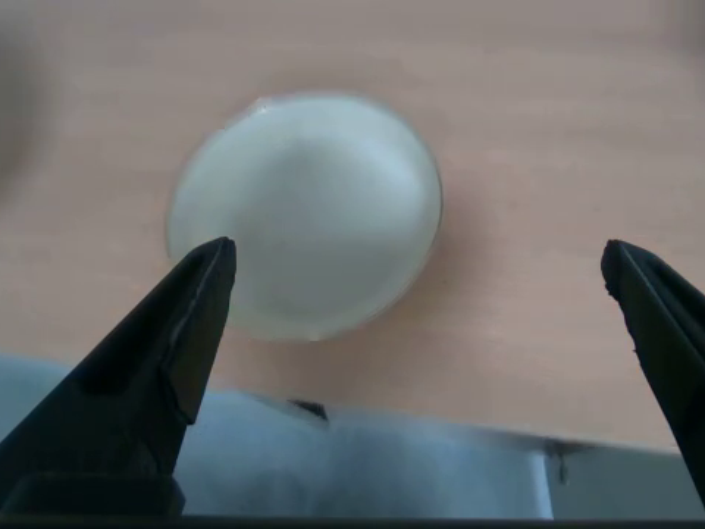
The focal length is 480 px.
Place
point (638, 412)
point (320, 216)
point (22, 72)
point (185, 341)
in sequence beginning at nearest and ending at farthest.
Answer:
point (185, 341)
point (638, 412)
point (320, 216)
point (22, 72)

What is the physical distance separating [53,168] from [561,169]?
12.14 inches

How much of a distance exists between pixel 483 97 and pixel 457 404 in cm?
19.2

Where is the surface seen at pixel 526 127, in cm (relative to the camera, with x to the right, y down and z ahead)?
(10.5, -8.3, 28.3)

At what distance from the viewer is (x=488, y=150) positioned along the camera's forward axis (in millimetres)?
277

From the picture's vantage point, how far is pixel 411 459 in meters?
0.91

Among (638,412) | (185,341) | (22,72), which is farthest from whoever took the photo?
(22,72)

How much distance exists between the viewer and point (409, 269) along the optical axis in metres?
0.24

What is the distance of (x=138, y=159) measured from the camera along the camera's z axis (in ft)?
1.01

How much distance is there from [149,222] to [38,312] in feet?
0.23

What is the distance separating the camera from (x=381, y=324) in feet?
0.77

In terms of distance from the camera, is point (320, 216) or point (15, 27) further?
point (15, 27)

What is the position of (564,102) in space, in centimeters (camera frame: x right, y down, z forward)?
(13.2, -10.1, 28.9)

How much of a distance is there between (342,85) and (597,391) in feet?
0.77

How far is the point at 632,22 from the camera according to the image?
12.45 inches

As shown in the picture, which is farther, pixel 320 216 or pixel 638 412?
pixel 320 216

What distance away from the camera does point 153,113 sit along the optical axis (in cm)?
32.6

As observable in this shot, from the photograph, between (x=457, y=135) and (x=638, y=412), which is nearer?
(x=638, y=412)

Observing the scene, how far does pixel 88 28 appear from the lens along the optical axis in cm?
38.3

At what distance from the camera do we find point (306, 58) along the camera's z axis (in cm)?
33.6

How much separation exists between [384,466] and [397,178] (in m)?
0.78

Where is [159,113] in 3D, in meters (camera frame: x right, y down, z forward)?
(-0.126, -0.099, 0.326)

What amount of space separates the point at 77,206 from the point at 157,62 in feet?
0.41
